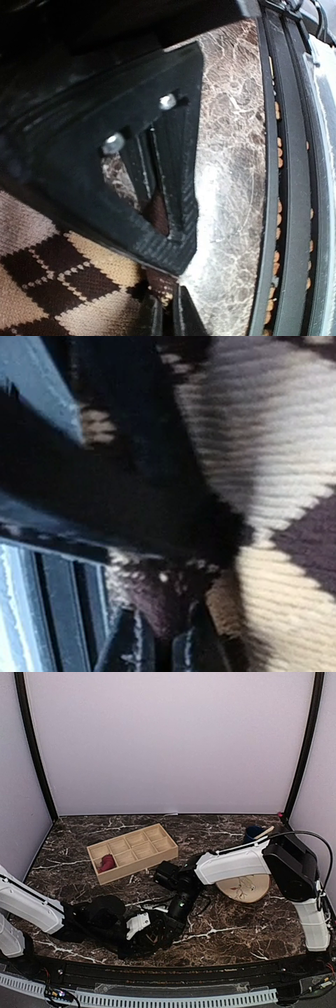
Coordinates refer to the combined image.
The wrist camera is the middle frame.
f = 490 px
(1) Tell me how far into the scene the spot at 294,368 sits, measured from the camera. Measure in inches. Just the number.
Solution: 2.6
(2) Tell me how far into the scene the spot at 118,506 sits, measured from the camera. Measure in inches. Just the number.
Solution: 2.5
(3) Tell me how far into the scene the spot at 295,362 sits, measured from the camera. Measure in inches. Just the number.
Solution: 2.6
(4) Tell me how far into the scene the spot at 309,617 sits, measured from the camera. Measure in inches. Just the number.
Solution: 3.0
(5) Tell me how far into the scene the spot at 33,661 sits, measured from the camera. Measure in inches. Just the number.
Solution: 8.2
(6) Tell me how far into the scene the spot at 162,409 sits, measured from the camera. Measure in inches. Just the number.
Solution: 3.0
